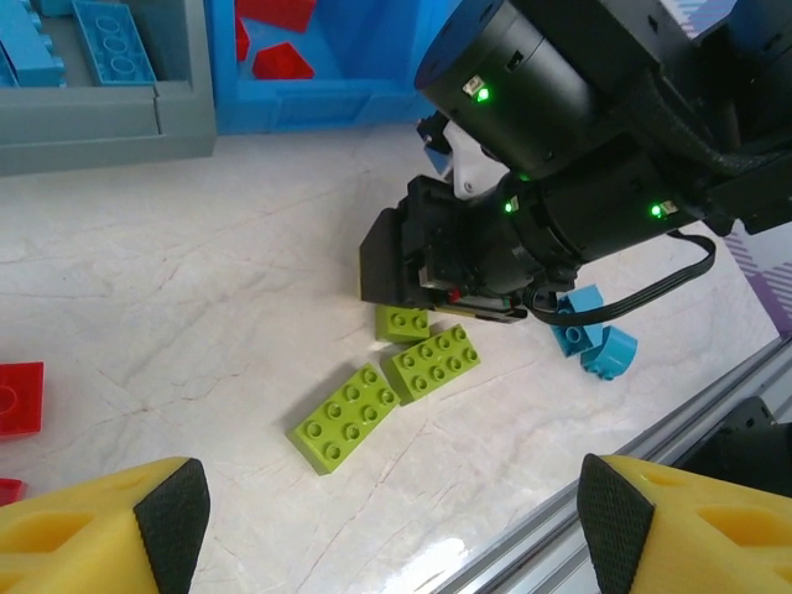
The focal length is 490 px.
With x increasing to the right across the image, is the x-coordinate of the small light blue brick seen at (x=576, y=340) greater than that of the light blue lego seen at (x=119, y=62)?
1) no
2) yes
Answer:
2) yes
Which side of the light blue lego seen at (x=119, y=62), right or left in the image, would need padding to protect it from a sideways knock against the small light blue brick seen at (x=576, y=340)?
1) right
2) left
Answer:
1) right
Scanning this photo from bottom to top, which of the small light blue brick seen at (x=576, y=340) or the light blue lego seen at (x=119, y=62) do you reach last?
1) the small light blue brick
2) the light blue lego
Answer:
2) the light blue lego
